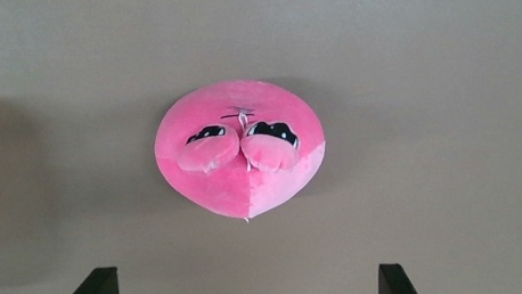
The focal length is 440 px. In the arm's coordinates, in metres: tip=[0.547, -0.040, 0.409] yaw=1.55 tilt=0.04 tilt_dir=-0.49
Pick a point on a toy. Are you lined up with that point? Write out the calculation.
Toy: at (243, 149)
Spot straight below the gripper: (268, 139)
Error right in the image ≈ -0.024 m
Error up in the image ≈ -0.010 m
Image right, in the arm's axes = (cos(yaw), sin(yaw)) = (cos(1.55), sin(1.55)) = (0.021, 1.000)
Image up, in the arm's axes = (-sin(yaw), cos(yaw)) = (-1.000, 0.021)
Move = error right × image right + error up × image up = -0.024 × (0.021, 1.000) + (-0.010) × (-1.000, 0.021) = (0.009, -0.024) m
New position = tip + move = (0.547, -0.040) + (0.009, -0.024) = (0.556, -0.064) m
Length of the move = √(0.009² + (-0.024)²) = 0.026 m
Lined up (within 0.02 m)? 0.026 ≥ 0.02, so no
